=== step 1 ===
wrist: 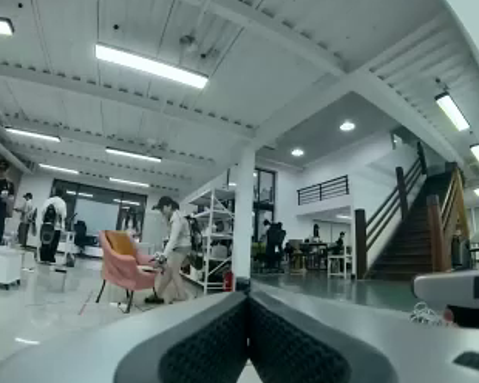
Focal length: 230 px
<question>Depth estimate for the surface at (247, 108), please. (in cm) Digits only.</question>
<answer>360</answer>
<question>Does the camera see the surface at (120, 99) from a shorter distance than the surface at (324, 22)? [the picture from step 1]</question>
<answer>no</answer>
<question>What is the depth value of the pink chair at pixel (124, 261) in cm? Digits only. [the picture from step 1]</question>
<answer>242</answer>
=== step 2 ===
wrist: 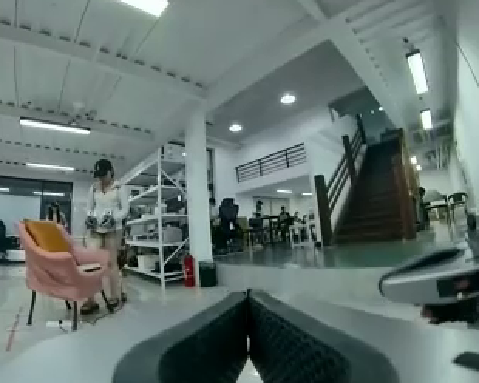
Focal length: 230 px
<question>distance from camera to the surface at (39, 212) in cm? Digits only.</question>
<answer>435</answer>
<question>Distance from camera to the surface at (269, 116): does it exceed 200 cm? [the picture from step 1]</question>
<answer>yes</answer>
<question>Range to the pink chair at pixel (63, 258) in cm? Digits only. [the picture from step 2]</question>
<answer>150</answer>
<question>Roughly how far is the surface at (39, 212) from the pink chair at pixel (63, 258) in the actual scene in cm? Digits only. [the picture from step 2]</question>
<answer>428</answer>
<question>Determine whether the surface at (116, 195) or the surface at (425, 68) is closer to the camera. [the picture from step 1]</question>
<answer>surface at (425, 68)</answer>
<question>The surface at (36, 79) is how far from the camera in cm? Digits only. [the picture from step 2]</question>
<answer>255</answer>
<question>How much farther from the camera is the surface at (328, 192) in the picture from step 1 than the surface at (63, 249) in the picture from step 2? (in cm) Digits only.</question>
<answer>390</answer>
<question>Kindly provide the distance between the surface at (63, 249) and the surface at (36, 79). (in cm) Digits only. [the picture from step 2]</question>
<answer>262</answer>
